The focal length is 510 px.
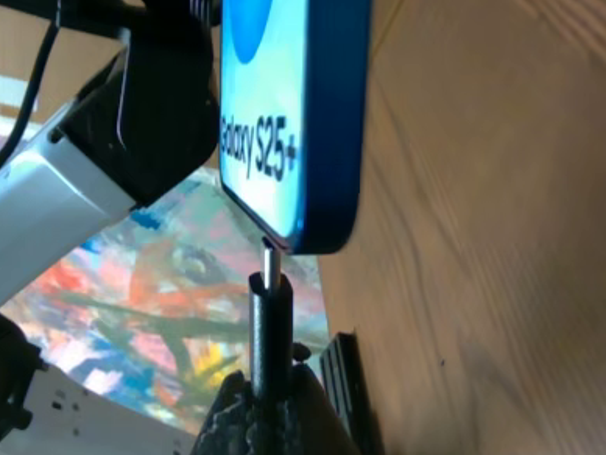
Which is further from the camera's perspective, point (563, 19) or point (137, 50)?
point (563, 19)

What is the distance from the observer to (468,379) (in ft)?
1.399

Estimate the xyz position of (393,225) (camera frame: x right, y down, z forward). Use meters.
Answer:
(0.103, -0.003, 0.598)

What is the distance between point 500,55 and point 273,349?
47.0 cm

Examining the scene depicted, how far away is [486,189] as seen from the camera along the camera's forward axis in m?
0.456

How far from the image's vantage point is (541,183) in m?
0.399

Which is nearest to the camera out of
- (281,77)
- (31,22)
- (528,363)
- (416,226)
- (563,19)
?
(281,77)

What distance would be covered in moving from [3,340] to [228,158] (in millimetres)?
306

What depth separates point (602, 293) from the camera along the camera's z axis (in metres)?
0.331

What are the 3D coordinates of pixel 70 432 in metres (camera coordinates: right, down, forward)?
(-0.165, 0.145, 0.345)

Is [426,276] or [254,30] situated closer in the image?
[254,30]

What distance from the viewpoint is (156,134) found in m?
0.220

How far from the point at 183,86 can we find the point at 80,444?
0.275 m

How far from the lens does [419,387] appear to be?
485 mm

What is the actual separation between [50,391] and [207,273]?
747mm

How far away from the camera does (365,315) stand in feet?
2.028

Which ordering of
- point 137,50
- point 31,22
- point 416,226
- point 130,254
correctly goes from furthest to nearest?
point 130,254, point 31,22, point 416,226, point 137,50

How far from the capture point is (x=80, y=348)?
4.104ft

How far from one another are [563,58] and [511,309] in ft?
0.645

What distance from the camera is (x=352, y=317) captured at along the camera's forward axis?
64.9 centimetres

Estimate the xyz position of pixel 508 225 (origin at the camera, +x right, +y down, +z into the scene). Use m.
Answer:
(0.164, -0.002, 0.422)

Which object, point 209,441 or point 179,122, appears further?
point 179,122

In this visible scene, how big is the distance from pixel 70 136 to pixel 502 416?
34.9cm
